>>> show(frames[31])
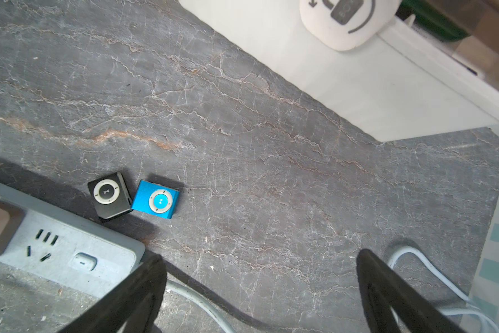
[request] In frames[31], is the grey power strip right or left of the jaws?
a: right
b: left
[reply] b
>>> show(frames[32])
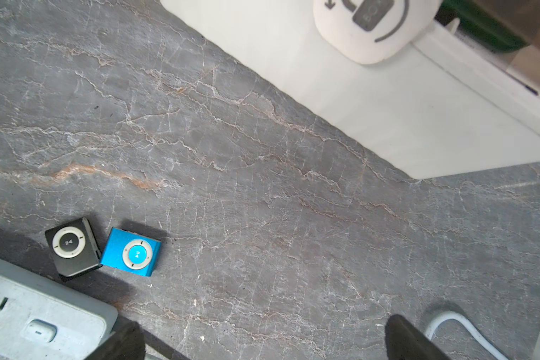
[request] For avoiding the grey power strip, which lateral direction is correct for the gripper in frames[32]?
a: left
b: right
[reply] b
